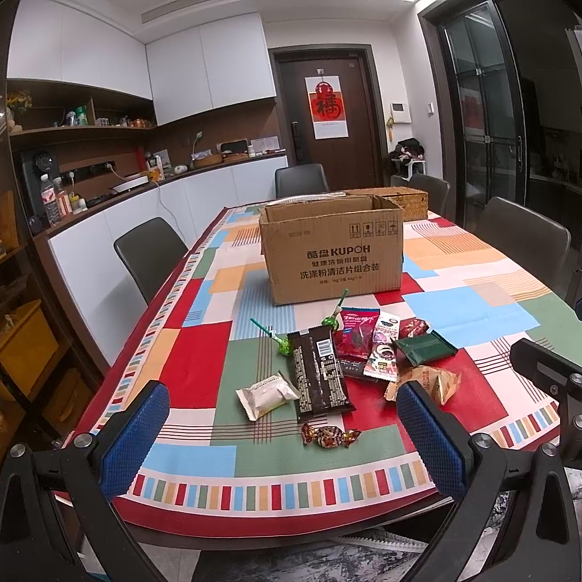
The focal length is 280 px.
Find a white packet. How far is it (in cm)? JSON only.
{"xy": [267, 395], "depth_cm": 29.1}
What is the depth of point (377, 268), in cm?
43.9
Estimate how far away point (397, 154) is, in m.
2.09
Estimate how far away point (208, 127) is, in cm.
204.5
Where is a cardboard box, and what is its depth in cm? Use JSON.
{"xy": [322, 247], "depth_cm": 42.1}
